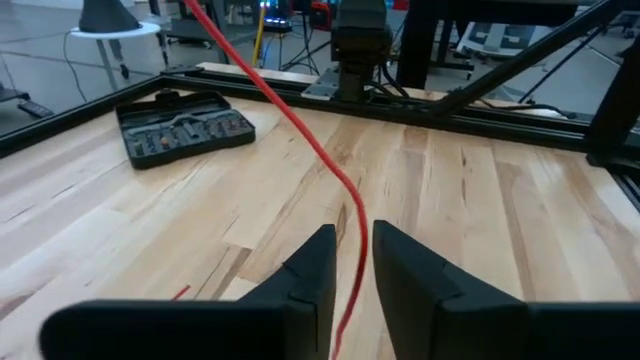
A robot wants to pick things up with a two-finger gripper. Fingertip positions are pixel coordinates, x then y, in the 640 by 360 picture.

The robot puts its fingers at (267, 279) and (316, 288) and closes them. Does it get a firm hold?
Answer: No

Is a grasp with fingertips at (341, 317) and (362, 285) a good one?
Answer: No

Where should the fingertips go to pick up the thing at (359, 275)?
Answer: [[331, 294], [374, 308]]

